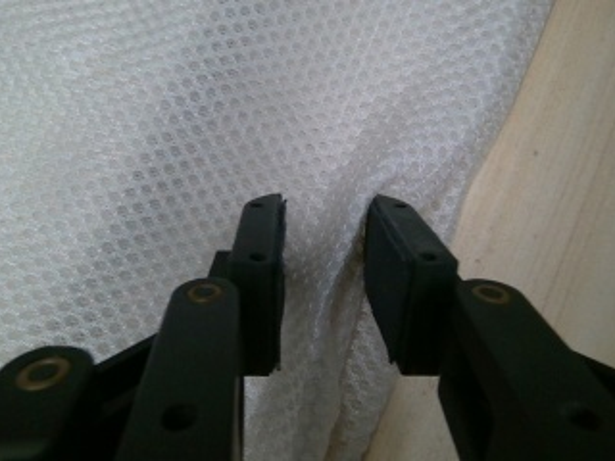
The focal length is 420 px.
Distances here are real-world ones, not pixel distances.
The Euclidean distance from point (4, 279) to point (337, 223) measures 88 mm.
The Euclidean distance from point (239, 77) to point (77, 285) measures 71 mm.
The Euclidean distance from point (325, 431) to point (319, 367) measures 15 mm.
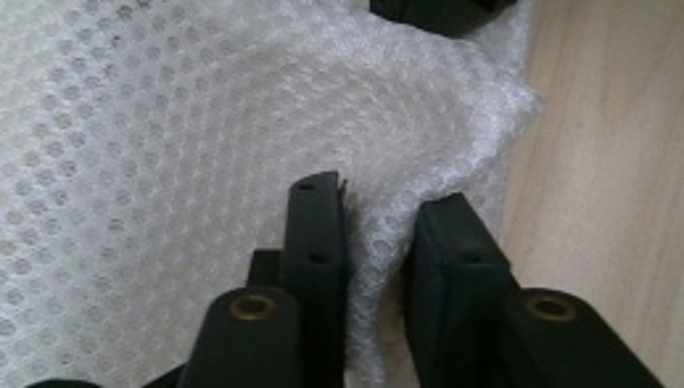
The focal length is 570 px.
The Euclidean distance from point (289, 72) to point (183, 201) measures 32 mm.
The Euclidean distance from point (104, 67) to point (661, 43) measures 120 mm.
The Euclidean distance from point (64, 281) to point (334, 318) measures 59 mm.
